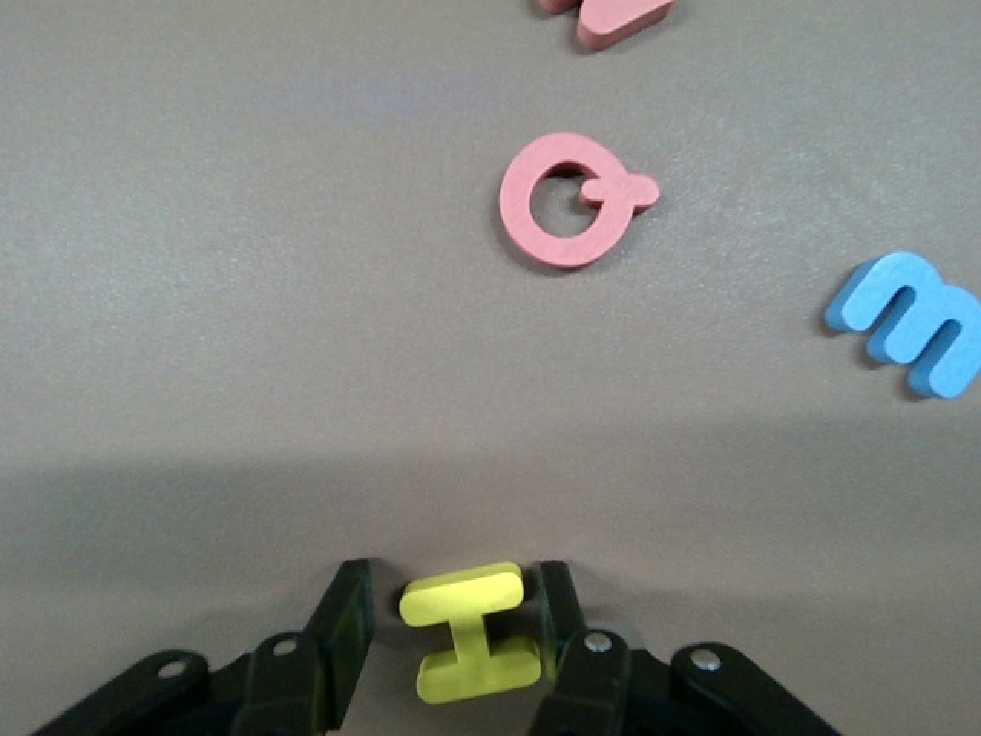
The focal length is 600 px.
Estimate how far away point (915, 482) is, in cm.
15.4
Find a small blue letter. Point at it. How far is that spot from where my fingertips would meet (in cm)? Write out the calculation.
Where the fingertips would meet: at (454, 586), depth ≈ 16.4 cm
Small blue letter: at (931, 322), depth ≈ 14.6 cm
Ahead = object depth - fingertip depth = 14.6 - 16.4 = -1.8 cm
Right of the fingertips ≈ 11.9 cm
Down from the fingertips ≈ -7.2 cm
Total distance = sqrt(ahead^2 + right^2 + down^2) = sqrt((-1.8)^2 + 11.9^2 + (-7.2)^2) = 14.0 cm
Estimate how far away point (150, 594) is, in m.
0.158
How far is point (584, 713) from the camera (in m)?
0.087
